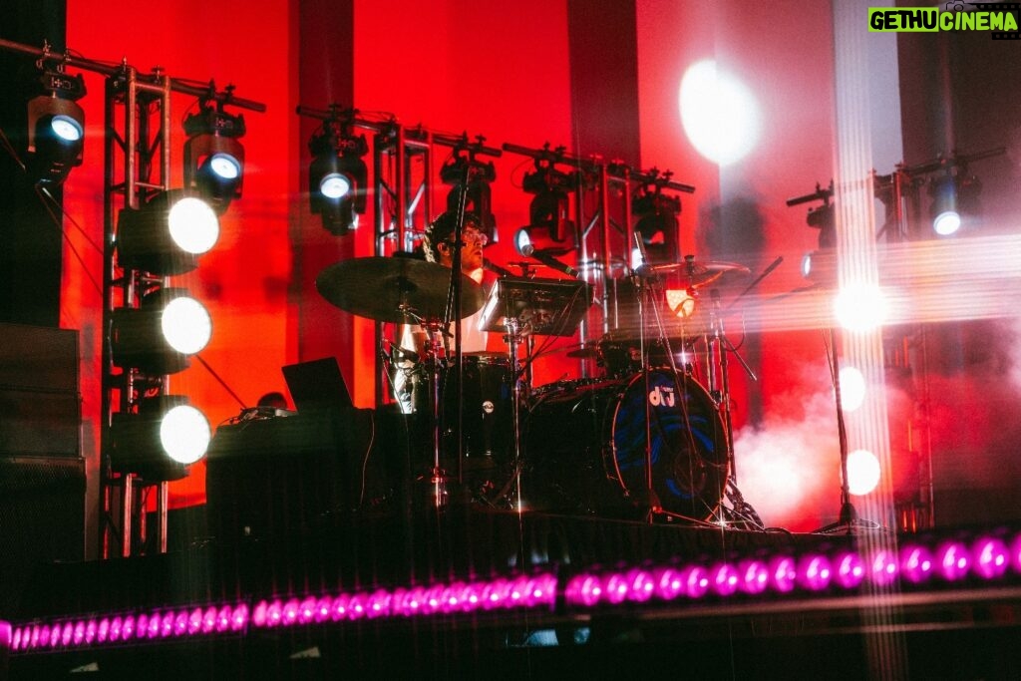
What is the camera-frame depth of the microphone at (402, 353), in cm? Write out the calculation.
Opposite edges: (389, 351), (419, 359)
Real size parallel to the image plane ≈ 15.6 cm
Size in the image = √((419 - 389)² + (359 - 351)²) = 31 px
Focal length ≈ 1010 px
Distance from the camera = focal length · real size / size in the image = 1010 · 15.6 / 31 = 508.3 cm
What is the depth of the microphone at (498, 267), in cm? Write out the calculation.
Opposite edges: (483, 259), (514, 275)
Real size parallel to the image plane ≈ 16.4 cm
Size in the image = √((514 - 483)² + (275 - 259)²) = 35 px
Distance from the camera = focal length · real size / size in the image = 1010 · 16.4 / 35 = 473.3 cm
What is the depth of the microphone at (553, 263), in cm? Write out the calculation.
Opposite edges: (521, 248), (578, 275)
Real size parallel to the image plane ≈ 27.3 cm
Size in the image = √((578 - 521)² + (275 - 248)²) = 63 px
Distance from the camera = focal length · real size / size in the image = 1010 · 27.3 / 63 = 437.7 cm
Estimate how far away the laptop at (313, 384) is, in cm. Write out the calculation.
Opposite edges: (282, 367), (352, 408)
Real size parallel to the image plane ≈ 38.5 cm
Size in the image = √((352 - 282)² + (408 - 367)²) = 81 px
Distance from the camera = focal length · real size / size in the image = 1010 · 38.5 / 81 = 480.1 cm
